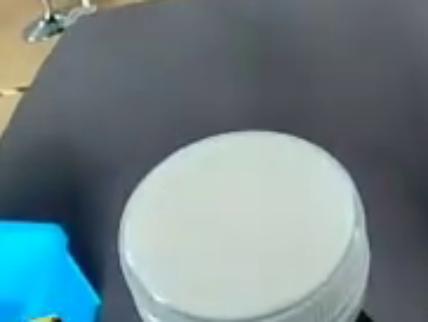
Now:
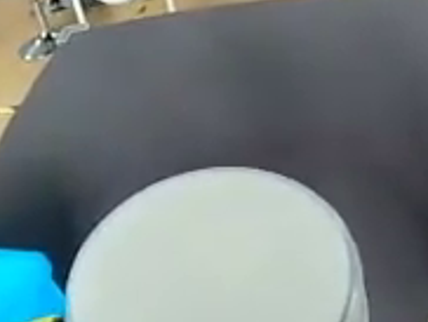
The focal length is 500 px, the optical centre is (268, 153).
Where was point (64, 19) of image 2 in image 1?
[68, 2]
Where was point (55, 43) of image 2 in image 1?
[60, 25]
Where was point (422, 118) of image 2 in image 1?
[420, 100]
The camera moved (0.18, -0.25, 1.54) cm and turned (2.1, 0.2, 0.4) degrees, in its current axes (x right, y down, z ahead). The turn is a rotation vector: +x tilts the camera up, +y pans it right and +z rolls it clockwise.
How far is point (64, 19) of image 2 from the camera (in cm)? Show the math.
Same point in image 1: (68, 2)
Lens distortion: too large to triangulate
Depth ~ 247.4 cm
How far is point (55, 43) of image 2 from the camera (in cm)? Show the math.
Same point in image 1: (60, 25)
Lens distortion: too large to triangulate
Depth ~ 229.2 cm
